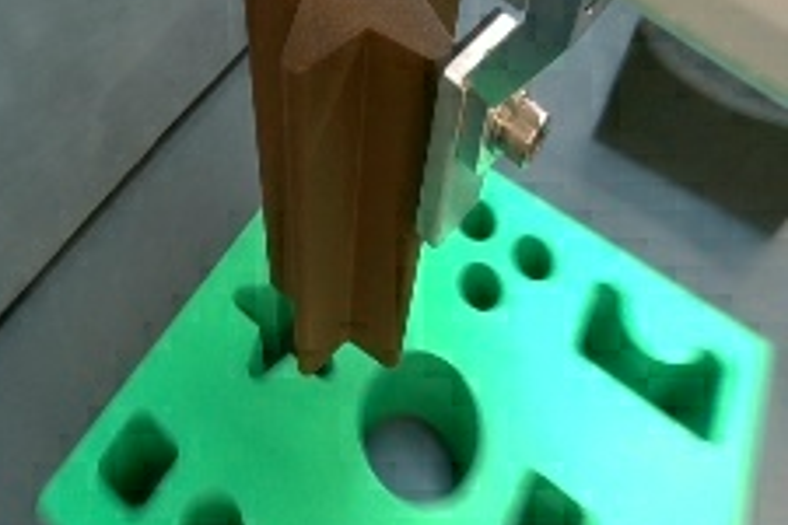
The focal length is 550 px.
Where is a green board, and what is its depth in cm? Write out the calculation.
Pixel: (597, 421)
Edge pixels: (92, 430), (758, 430)
Size in pixels = 758 - 92 = 666 px
Physical size ≈ 28.3 cm
Depth = focal length × physical size / size in pixels = 550 × 28.3 / 666 = 23.4 cm
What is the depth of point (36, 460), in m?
0.272
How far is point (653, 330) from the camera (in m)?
0.255
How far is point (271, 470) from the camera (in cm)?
22.2
